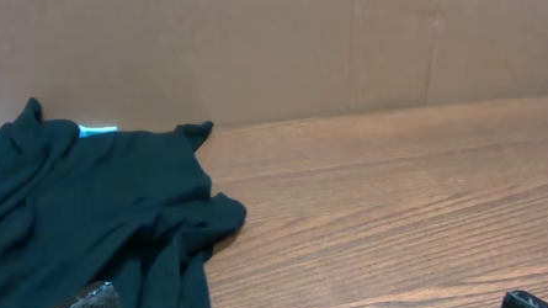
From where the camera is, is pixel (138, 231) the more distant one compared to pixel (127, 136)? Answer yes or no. no
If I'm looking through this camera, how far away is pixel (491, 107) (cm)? 65.2 cm
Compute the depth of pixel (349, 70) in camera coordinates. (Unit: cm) 62.6 cm
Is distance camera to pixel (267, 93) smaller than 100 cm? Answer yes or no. yes
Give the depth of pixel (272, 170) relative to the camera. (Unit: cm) 50.3 cm
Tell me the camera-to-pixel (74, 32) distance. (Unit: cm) 54.0 cm
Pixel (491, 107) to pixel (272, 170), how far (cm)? 41.4 cm
